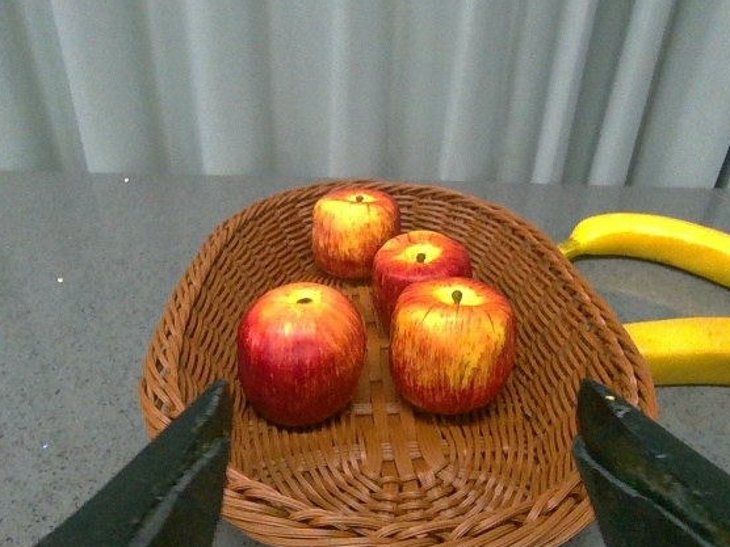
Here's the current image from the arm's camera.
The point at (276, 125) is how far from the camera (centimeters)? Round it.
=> 68 cm.
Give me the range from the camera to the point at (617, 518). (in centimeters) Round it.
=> 9 cm.
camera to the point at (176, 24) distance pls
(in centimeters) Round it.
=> 61 cm.
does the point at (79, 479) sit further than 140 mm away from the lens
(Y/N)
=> Y.
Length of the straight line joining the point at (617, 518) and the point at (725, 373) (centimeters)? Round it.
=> 32 cm.
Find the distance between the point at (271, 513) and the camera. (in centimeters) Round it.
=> 17 cm.
